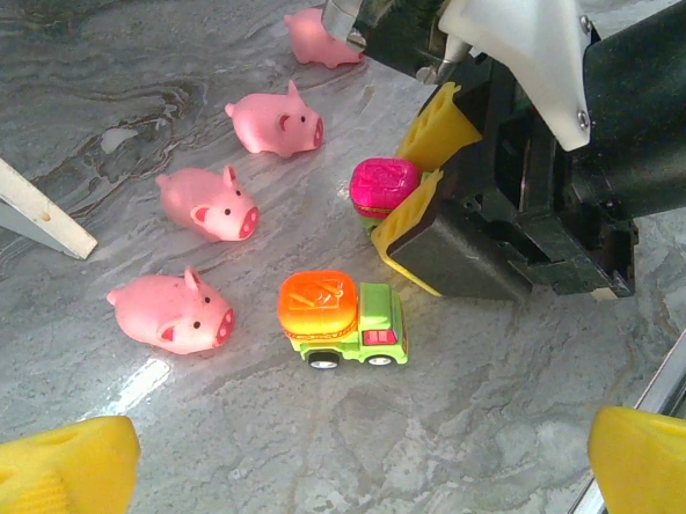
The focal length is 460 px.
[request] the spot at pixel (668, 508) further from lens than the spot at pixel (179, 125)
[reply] No
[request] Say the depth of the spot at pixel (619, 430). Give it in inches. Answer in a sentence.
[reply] The spot at pixel (619, 430) sits about 3 inches away.
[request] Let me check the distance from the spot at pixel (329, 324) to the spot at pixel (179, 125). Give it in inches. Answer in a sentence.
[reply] I'd say 7 inches.
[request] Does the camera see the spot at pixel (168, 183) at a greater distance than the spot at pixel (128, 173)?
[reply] No
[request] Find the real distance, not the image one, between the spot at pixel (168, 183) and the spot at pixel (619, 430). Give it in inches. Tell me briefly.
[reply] Straight line: 8 inches.
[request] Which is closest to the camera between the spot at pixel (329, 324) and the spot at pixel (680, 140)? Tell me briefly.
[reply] The spot at pixel (680, 140).
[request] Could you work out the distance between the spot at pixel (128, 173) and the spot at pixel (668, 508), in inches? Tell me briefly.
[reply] Somewhere around 11 inches.
